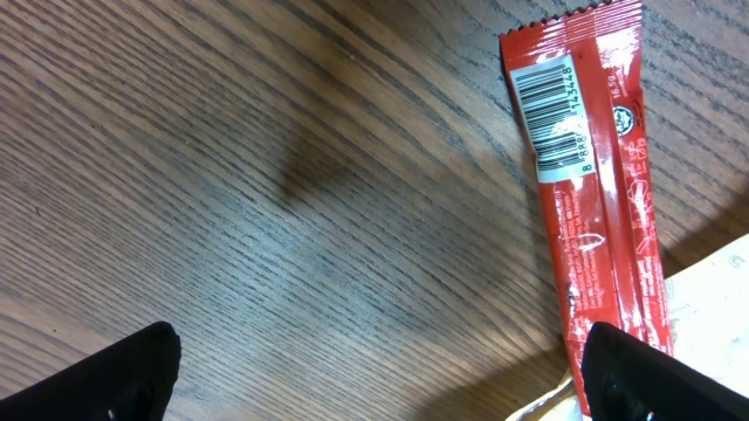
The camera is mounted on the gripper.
### What's the along-axis gap between the gripper tips and the red stick packet at column 574, row 56 (cm)?
3.8

### How far should you strafe to line up with the red stick packet at column 574, row 56 (cm)?
5.4 to the right

